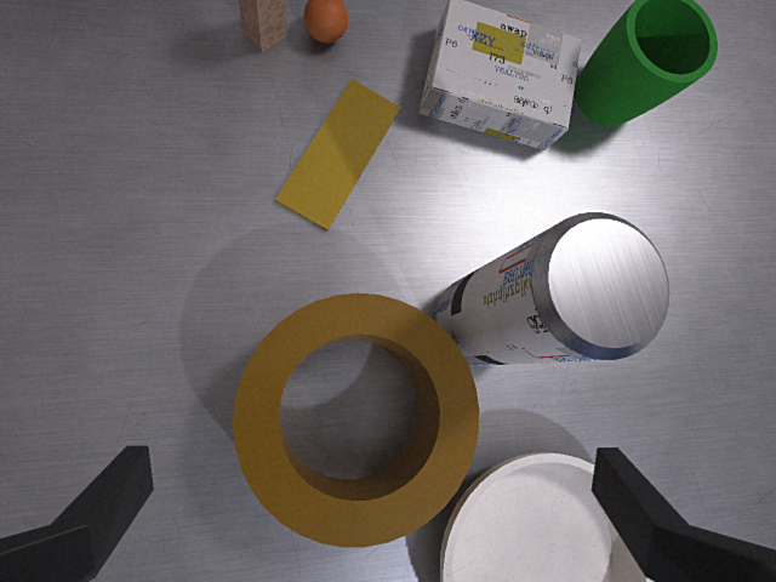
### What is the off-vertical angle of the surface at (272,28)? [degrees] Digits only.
0

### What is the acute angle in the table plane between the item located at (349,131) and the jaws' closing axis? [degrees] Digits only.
62

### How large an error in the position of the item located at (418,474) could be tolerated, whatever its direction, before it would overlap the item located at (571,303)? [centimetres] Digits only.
0.6

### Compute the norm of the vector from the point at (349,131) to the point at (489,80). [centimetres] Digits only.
8.7

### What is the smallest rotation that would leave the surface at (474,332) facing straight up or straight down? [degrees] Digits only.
90

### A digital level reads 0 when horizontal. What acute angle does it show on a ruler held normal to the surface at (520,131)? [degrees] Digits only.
0

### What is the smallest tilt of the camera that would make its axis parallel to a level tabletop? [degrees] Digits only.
76

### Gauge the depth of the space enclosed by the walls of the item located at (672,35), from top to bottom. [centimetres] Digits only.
5.8

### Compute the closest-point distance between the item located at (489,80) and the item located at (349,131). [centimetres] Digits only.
1.2

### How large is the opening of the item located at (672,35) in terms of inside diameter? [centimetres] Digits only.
4.7

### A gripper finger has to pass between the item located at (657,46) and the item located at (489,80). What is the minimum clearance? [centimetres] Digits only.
1.0

